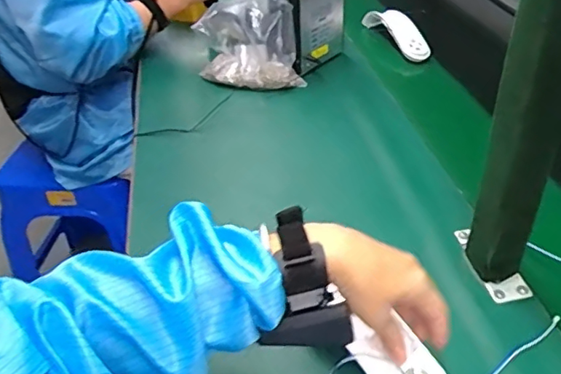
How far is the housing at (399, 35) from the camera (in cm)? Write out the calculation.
Opposite edges: (369, 11), (429, 58)
Physical size ≈ 14.9 cm
Size in pixels = √((429 − 369)² + (58 − 11)²) = 76 px
Focal length ≈ 530 px
Depth = focal length × physical size / size in pixels = 530 × 14.9 / 76 = 103.9 cm
